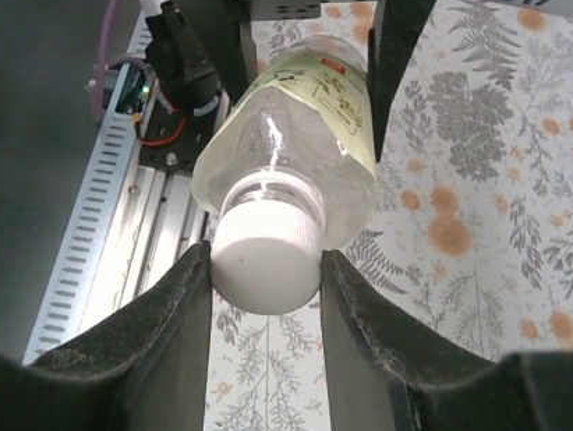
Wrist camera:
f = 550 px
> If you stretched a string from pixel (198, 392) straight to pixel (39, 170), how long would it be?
507 mm.
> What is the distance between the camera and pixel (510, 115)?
670 mm.
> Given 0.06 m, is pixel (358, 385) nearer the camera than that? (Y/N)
N.
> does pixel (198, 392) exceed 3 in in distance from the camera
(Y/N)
Y.
